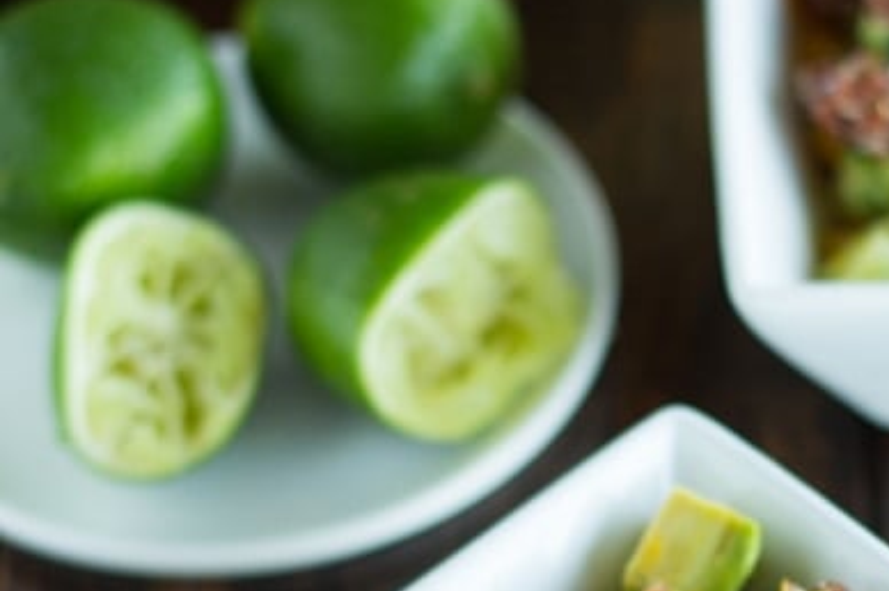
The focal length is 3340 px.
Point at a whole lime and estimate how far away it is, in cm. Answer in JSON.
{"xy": [379, 46], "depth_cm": 60.1}
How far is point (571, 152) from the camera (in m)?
0.642
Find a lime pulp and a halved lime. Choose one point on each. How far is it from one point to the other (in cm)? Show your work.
Lime pulp: at (156, 340), depth ≈ 59.6 cm
Halved lime: at (434, 298), depth ≈ 59.2 cm
Difference in the image plane ≈ 5.0 cm
Depth difference = 59.6 - 59.2 = 0.4 cm
Distance = sqrt(difference in the image plane^2 + depth difference^2) = sqrt(5.0^2 + 0.4^2) = 5.0 cm
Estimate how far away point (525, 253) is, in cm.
59.7
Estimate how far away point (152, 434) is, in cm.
59.1
